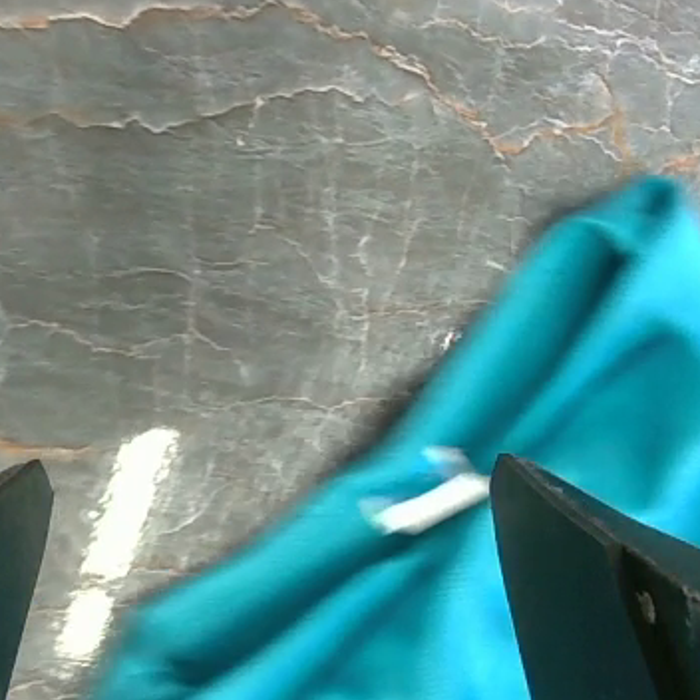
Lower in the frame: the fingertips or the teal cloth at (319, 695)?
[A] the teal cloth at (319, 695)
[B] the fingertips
[A]
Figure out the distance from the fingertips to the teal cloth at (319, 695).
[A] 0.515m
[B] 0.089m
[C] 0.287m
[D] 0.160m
[B]
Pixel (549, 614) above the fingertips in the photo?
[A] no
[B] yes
[A]
